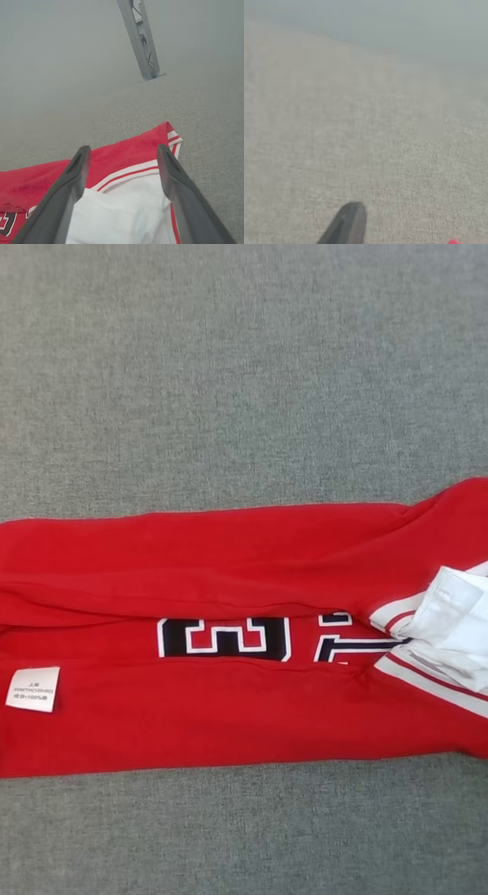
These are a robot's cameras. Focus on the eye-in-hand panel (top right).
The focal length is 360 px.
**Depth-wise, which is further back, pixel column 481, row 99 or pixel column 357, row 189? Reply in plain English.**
Of pixel column 481, row 99 and pixel column 357, row 189, the more remote from the camera is pixel column 481, row 99.

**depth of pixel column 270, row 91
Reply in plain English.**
The range from the camera to pixel column 270, row 91 is 0.259 m.

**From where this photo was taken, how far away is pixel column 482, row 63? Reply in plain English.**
Pixel column 482, row 63 has a depth from the camera of 0.651 m.

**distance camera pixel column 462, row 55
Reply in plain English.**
From the lens, pixel column 462, row 55 is about 0.642 m away.

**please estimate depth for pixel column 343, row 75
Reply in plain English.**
Pixel column 343, row 75 lies at roughly 0.295 m from the camera.

